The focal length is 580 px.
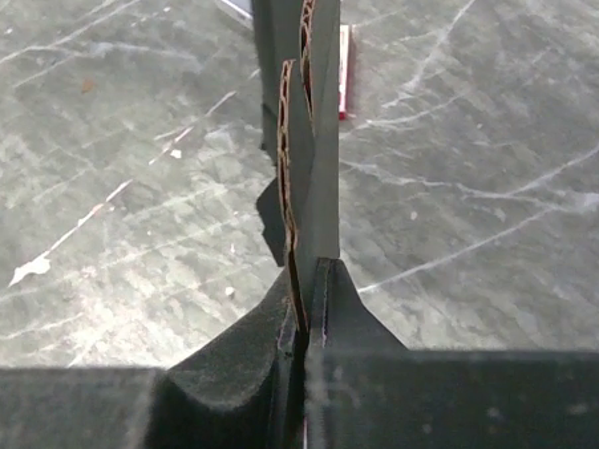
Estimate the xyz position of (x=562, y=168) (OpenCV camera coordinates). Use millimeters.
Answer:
(169, -36, 357)

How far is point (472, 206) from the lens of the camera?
1.196 ft

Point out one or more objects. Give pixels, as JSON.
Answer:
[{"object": "paper box", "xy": [311, 83]}]

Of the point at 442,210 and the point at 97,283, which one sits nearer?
the point at 442,210

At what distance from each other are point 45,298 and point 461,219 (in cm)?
29.3

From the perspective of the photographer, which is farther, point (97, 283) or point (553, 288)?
point (97, 283)

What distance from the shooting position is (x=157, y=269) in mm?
406

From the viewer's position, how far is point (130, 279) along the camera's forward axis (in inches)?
16.10

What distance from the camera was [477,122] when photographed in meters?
0.378

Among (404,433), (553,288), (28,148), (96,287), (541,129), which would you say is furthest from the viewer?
(28,148)

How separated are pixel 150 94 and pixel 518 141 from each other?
0.273m

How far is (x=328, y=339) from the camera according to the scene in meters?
0.091

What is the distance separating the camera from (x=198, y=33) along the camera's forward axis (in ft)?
1.480

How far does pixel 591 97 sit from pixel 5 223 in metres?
0.428

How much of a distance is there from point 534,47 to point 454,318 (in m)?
0.194

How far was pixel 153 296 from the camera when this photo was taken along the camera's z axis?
1.316 ft

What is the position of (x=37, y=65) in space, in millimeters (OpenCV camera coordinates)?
(-213, -130, 480)

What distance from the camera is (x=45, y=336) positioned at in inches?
16.26
